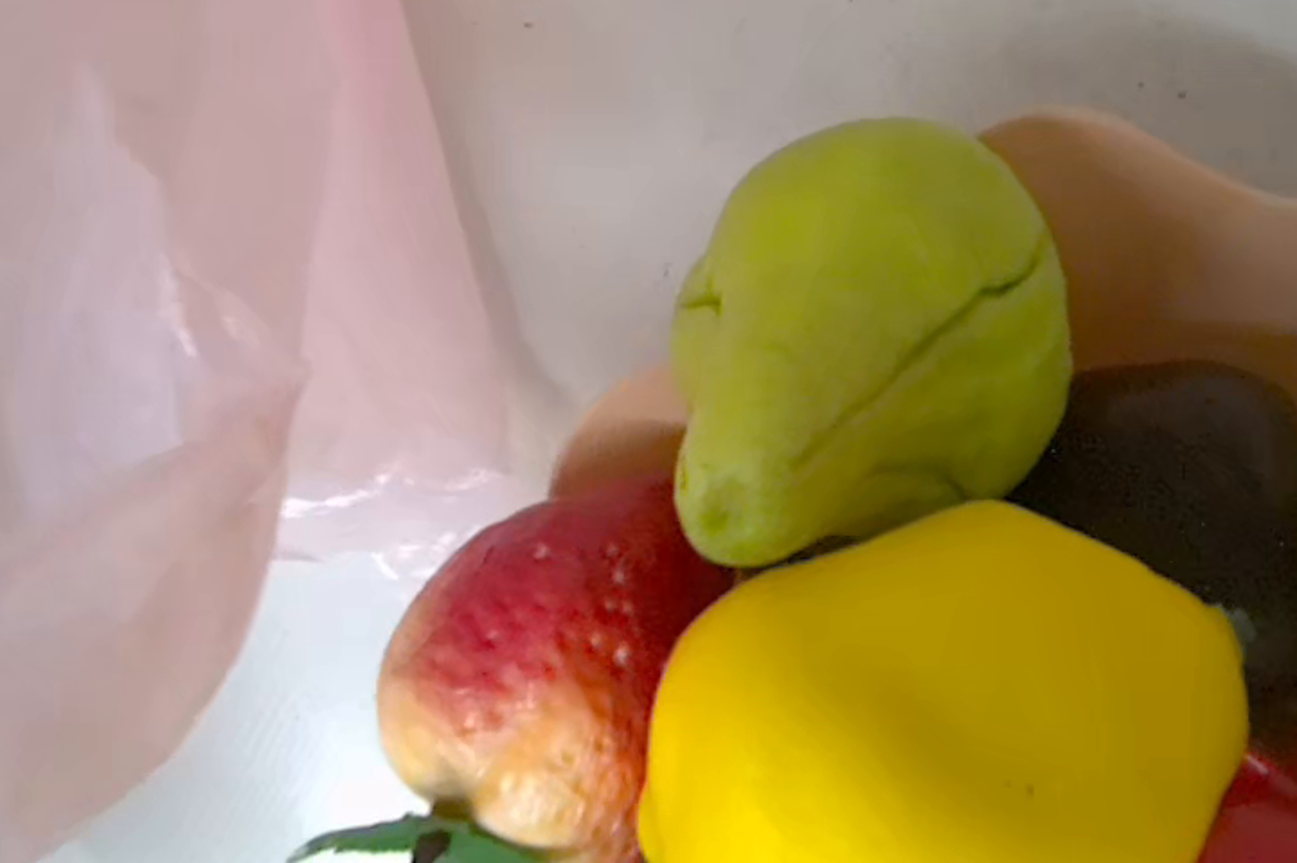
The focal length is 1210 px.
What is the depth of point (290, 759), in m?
0.306
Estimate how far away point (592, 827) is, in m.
0.191
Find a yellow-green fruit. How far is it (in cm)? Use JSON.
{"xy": [950, 718], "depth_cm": 15.4}
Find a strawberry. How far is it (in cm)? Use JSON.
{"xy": [529, 644], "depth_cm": 19.0}
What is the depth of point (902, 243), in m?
0.182
